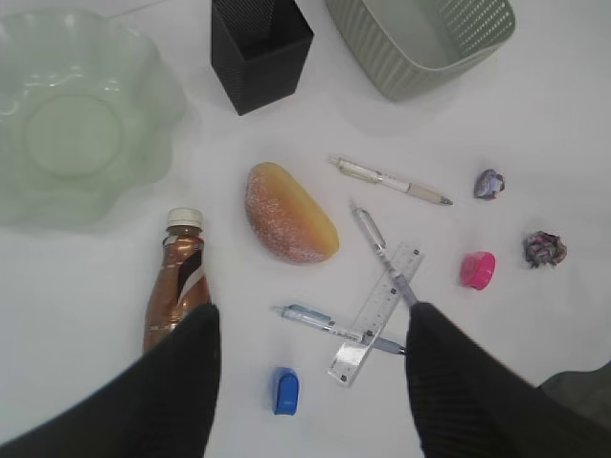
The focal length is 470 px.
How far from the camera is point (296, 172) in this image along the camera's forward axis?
1.667 ft

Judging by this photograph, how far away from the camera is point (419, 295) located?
0.501 m

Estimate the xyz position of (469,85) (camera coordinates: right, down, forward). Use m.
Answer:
(0.201, -0.175, 0.574)

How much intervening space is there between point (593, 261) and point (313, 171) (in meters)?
0.340

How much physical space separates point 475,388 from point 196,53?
51.5 cm

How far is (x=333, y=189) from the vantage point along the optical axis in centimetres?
51.1

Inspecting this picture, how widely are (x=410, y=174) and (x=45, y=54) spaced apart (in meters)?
0.395

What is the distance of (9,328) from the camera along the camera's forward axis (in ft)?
1.400

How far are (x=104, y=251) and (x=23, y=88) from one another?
0.183m

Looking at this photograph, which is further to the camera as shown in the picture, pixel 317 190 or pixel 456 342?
pixel 317 190

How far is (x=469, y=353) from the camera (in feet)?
0.304

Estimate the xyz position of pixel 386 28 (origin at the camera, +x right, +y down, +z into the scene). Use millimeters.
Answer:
(99, -245, 571)

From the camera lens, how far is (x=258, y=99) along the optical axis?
491 millimetres

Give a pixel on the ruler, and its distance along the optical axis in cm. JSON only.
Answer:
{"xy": [376, 314], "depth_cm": 48.1}

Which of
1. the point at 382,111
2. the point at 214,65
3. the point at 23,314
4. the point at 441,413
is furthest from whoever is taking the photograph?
the point at 382,111

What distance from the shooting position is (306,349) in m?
0.468

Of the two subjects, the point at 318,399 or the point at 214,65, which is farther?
the point at 214,65

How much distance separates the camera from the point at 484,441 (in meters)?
0.075
